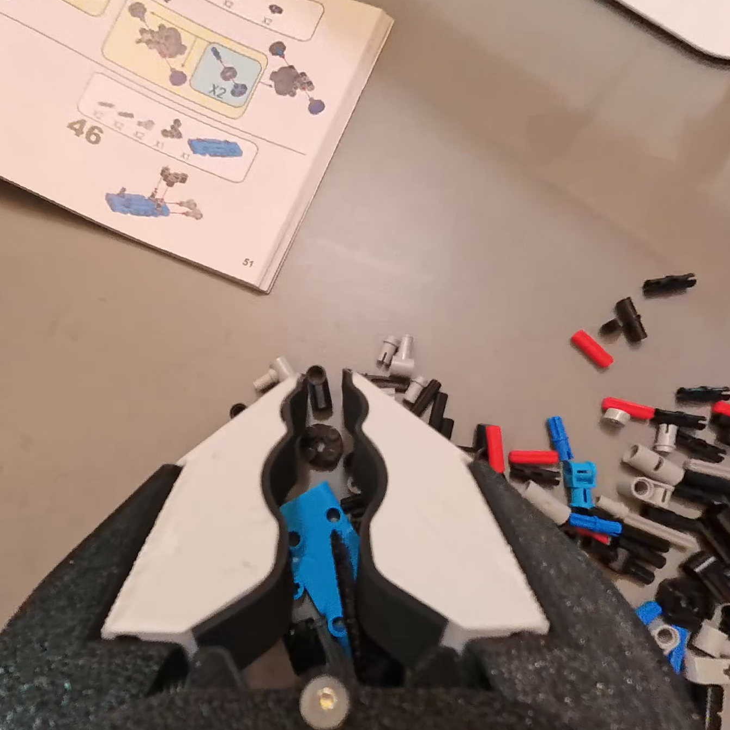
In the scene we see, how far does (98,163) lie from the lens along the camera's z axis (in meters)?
0.178

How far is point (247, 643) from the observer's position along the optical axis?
64 millimetres

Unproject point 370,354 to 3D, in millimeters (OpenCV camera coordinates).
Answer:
(1, -2, 168)

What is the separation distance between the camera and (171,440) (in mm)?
157

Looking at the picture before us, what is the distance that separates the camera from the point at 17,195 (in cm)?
18.0

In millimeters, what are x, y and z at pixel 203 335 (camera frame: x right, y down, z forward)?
(-63, -10, 168)

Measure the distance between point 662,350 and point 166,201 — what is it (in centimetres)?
19.6

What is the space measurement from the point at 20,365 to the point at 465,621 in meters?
0.185

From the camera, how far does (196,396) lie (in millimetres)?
162

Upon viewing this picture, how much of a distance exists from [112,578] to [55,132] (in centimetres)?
18.8

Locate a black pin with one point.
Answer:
(315, 386)

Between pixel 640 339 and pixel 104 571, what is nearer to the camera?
pixel 104 571

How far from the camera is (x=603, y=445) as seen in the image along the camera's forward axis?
0.162 meters

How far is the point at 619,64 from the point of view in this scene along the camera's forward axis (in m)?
0.199

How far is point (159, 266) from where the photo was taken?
17.5cm

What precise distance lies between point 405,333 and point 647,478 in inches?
3.77
